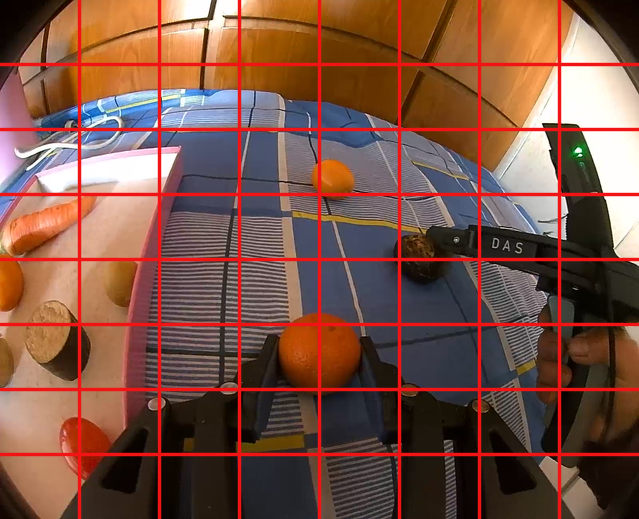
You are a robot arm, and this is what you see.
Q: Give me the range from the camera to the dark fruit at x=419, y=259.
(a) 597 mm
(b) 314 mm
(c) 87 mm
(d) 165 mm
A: (d)
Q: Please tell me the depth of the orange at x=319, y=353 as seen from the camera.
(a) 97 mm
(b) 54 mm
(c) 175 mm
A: (a)
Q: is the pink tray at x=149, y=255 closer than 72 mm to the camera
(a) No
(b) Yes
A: (a)
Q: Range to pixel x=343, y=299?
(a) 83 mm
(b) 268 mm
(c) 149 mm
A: (c)
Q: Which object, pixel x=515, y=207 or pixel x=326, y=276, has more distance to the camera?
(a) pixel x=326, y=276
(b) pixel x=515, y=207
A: (b)
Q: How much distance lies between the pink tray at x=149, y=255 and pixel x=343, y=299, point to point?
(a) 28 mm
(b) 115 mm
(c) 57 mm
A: (b)
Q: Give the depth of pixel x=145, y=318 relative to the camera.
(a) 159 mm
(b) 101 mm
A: (b)
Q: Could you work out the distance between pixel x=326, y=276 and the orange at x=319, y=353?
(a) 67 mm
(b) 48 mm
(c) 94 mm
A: (a)
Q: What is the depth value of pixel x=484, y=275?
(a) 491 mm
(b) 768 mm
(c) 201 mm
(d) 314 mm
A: (c)
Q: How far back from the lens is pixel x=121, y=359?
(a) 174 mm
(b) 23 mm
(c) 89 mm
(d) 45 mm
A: (c)
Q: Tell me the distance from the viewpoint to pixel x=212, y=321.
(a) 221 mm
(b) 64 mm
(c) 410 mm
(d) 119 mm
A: (d)
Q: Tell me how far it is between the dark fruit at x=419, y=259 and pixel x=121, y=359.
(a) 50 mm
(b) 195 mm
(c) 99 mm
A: (b)
